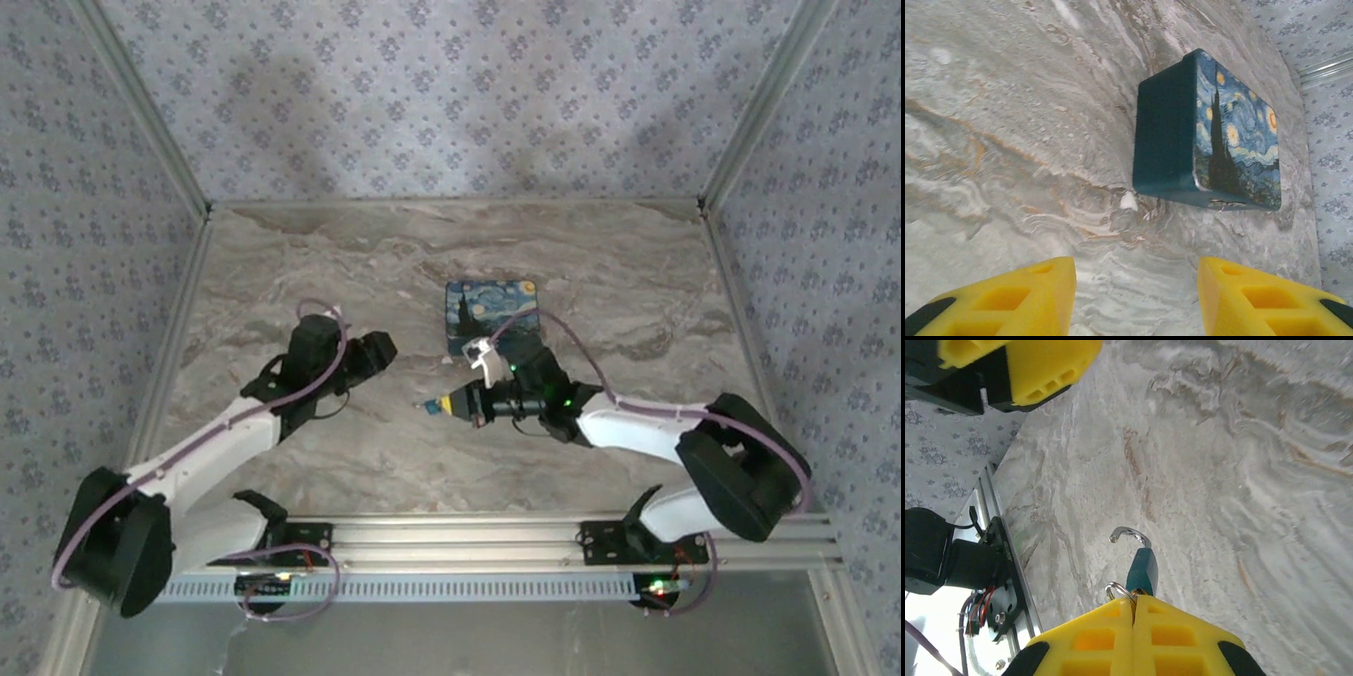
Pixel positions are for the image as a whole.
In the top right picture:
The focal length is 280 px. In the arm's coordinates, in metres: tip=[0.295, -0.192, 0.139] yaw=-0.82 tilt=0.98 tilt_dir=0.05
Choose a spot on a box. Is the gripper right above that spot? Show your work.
Box: at (1234, 133)
Where the gripper would land: (1007, 254)
Error right in the picture ≈ 0.172 m
Error up in the picture ≈ 0.108 m
Picture right, in the arm's axes = (cos(yaw), sin(yaw)) = (cos(-0.82), sin(-0.82)) = (0.682, -0.731)
Picture up, in the arm's axes = (-sin(yaw), cos(yaw)) = (0.731, 0.682)
Move = error right × picture right + error up × picture up = 0.172 × (0.682, -0.731) + 0.108 × (0.731, 0.682) = (0.196, -0.052) m
Goal = tip + move = (0.295, -0.192) + (0.196, -0.052) = (0.491, -0.244) m
Distance to move = √(0.196² + (-0.052)²) = 0.203 m
Lined up (within 0.02 m)? 0.203 ≥ 0.02, so no
